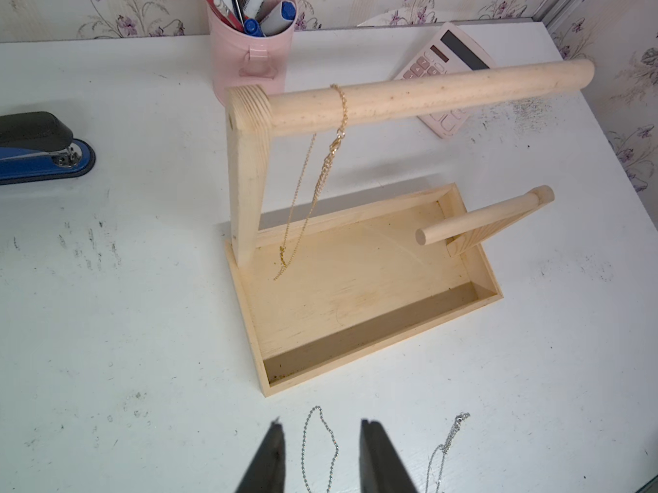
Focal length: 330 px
How far are the gripper fingertips from the blue stapler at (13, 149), in cm?
About 37.7 cm.
How far are the gripper fingertips from the pink pen cup, in cm?
About 34.4 cm.
